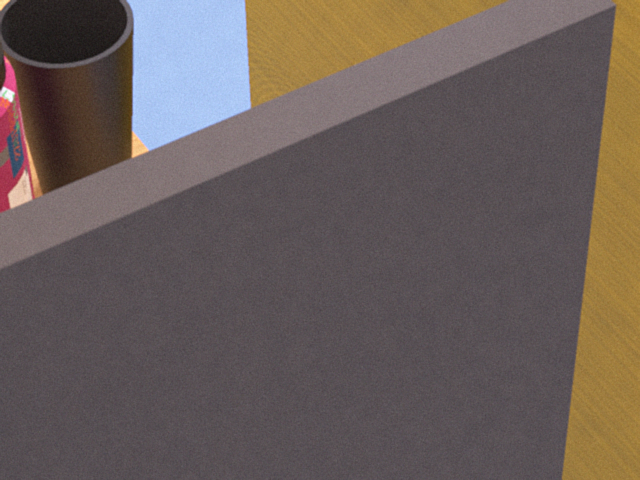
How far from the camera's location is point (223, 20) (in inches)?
93.47

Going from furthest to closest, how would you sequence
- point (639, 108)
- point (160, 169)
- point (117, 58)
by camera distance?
point (639, 108) > point (117, 58) > point (160, 169)

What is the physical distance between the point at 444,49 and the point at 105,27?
41.1 cm

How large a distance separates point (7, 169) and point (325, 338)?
0.29m

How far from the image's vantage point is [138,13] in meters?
2.39

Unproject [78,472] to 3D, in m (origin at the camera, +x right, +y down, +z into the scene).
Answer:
(-0.075, 0.072, 0.614)

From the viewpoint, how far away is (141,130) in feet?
7.34

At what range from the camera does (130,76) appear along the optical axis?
3.173ft

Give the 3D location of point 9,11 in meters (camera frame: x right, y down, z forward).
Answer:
(-0.152, -0.112, 0.962)

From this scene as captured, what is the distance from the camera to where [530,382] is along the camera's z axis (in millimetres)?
728

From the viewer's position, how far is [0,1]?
1.14m

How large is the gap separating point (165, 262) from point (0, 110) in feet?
1.04

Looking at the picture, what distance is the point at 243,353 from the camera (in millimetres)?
623

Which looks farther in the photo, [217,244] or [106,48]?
[106,48]

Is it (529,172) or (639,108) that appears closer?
(529,172)

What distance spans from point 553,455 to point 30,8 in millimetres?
368

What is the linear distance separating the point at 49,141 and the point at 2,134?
9.5 centimetres

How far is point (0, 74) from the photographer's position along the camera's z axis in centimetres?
86.8

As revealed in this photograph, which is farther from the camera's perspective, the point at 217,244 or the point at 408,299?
the point at 408,299

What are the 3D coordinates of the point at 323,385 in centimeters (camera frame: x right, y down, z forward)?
(0.1, 4.9, 65.7)

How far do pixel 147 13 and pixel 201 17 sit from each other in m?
0.07

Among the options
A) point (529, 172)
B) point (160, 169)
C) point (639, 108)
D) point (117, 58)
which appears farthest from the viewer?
point (639, 108)

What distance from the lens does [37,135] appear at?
38.29 inches
